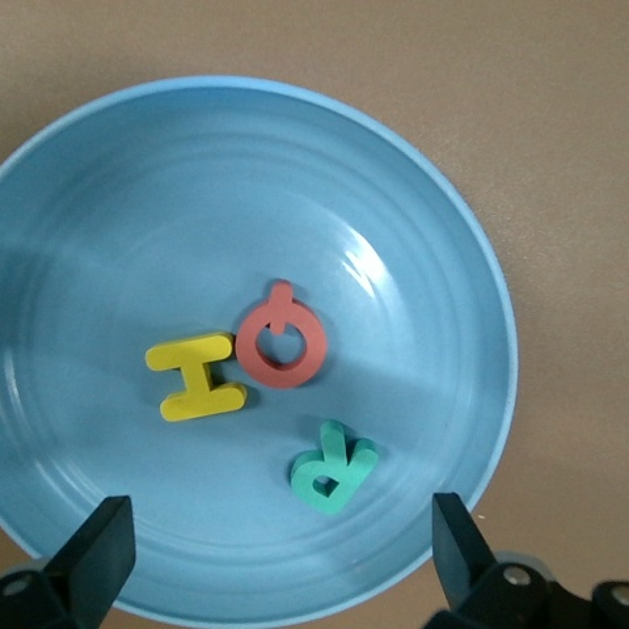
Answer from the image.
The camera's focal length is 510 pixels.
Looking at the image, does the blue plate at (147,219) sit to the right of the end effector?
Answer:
No
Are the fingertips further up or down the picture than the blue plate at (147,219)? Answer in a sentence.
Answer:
In the picture, the fingertips appear further down.
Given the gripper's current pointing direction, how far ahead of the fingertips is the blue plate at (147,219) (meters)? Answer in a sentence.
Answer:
The approach-axis offset between the TCP and the blue plate at (147,219) is 0.026 m.
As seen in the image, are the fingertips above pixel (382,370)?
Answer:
No.
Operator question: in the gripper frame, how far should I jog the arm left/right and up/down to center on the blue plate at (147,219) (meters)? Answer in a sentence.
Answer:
In the tool frame, pointing the fingers straight at the blue plate at (147,219) calls for a shift of 0.049 m to the left and 0.092 m up.
